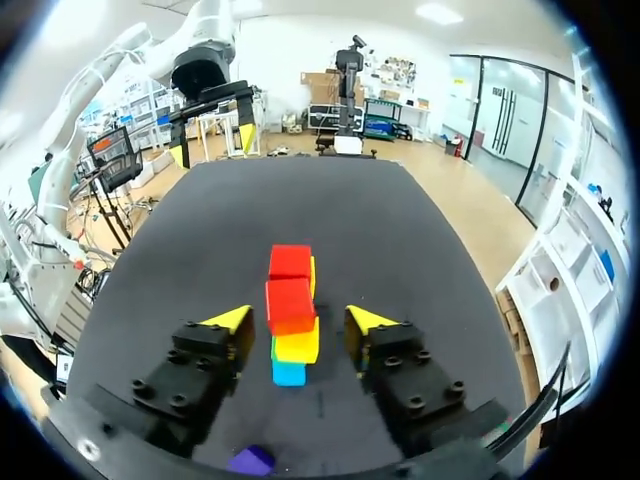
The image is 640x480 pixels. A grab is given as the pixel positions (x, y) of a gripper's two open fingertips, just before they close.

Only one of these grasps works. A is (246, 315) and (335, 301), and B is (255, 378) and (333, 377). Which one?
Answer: A

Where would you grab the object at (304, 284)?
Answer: [[258, 309], [325, 307]]

